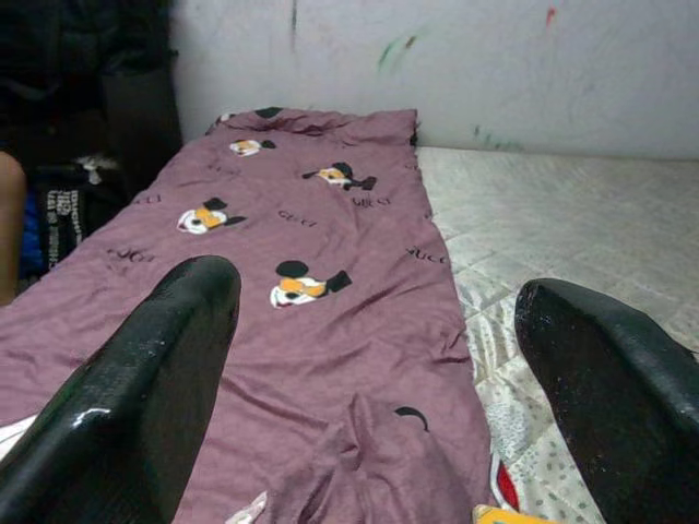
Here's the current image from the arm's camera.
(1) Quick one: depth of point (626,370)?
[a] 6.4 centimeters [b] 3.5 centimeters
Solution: [a]
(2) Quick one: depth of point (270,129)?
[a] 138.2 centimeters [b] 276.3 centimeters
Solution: [a]
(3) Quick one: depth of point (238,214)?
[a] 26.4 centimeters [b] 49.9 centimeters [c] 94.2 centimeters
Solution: [c]
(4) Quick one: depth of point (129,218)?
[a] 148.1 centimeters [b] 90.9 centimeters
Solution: [b]
